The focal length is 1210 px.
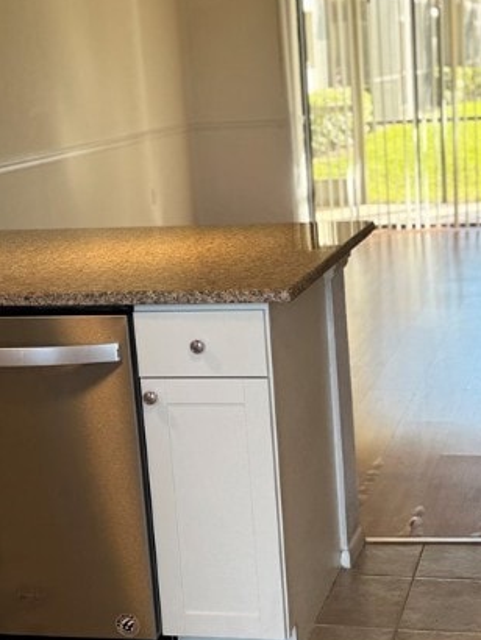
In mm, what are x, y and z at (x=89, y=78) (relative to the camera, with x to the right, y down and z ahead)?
(-954, -1534, 7836)

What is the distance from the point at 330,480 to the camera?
10.2 feet

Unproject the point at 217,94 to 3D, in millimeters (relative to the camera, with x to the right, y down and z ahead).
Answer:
(-178, -1815, 9834)

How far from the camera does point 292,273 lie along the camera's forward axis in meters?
2.63

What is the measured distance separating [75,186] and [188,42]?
2.70 m

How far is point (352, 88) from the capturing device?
9456 mm

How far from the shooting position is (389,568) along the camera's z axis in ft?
10.6

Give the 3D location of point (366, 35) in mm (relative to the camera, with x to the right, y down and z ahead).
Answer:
(968, -2189, 9322)

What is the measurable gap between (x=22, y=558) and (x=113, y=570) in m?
0.22

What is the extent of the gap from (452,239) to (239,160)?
2.01m

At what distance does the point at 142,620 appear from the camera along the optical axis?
9.04 feet

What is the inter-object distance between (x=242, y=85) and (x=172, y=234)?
6.56m

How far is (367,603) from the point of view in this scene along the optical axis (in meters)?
3.02

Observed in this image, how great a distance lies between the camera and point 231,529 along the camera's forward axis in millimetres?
2680

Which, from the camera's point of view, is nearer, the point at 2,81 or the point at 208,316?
the point at 208,316

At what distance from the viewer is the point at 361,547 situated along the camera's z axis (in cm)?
334

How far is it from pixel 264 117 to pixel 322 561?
23.2ft

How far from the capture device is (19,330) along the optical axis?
2657 millimetres

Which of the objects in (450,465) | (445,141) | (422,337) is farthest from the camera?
(445,141)

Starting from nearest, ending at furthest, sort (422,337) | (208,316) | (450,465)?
(208,316) < (450,465) < (422,337)

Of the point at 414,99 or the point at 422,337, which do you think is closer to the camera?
the point at 422,337

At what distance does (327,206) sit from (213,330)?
24.0ft

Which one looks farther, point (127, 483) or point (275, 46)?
point (275, 46)
